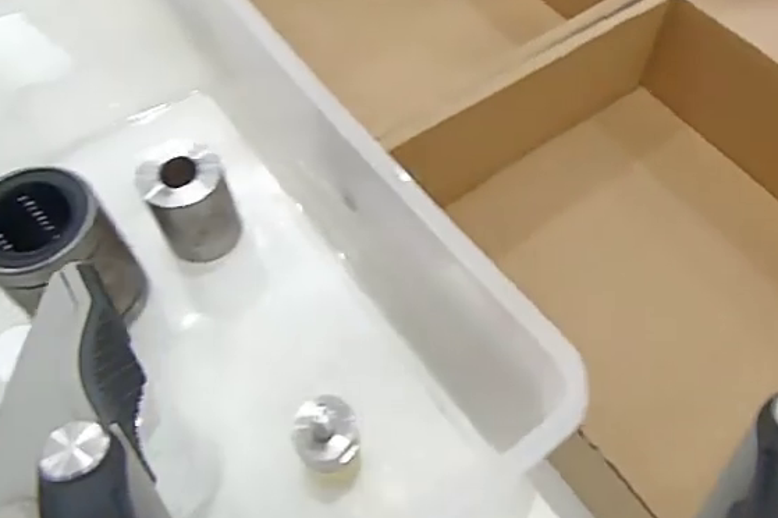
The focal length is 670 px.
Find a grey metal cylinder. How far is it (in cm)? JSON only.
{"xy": [189, 202], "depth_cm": 29.6}
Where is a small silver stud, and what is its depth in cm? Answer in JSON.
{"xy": [326, 432], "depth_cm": 24.9}
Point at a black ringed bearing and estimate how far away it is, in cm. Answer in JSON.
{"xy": [20, 223], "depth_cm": 27.7}
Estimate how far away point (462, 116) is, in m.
0.318
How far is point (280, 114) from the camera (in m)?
0.320
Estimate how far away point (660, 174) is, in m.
0.385
